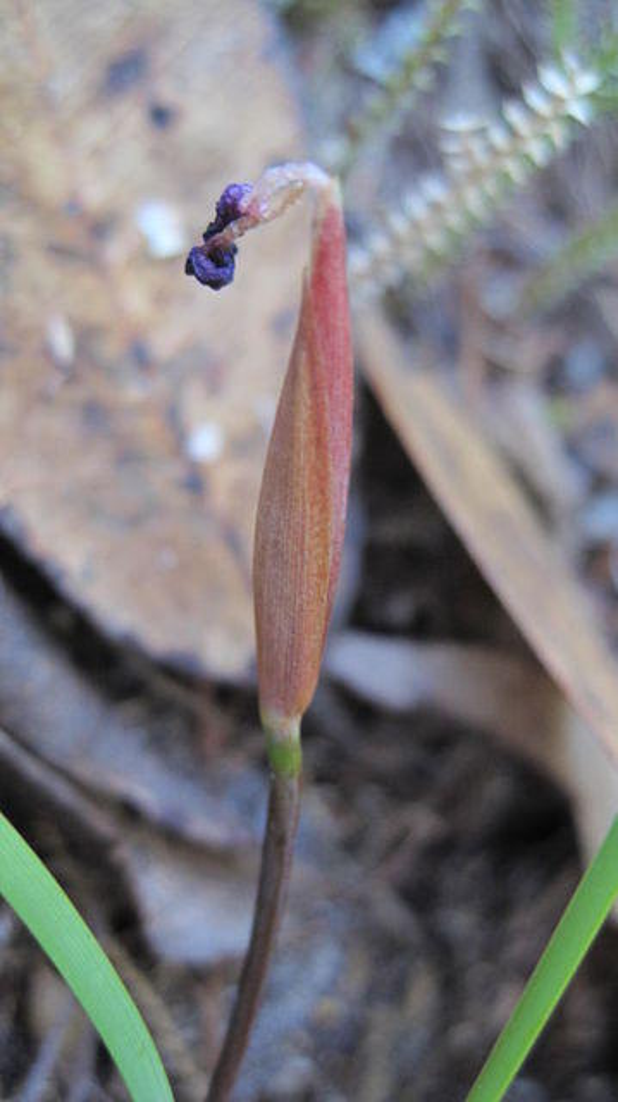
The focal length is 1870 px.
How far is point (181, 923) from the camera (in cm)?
17.6
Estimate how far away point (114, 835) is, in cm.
17.5
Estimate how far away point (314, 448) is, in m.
0.132
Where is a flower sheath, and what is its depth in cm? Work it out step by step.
Pixel: (305, 486)
Edge pixels: (274, 749), (336, 186)
Size in pixels = √((336 − 274)² + (749 − 186)²) = 566 px
Actual size ≈ 4.1 cm
Distance from the camera = focal length × actual size / size in pixels = 1870 × 4.1 / 566 = 13.5 cm
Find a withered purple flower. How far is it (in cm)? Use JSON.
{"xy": [217, 255], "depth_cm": 12.9}
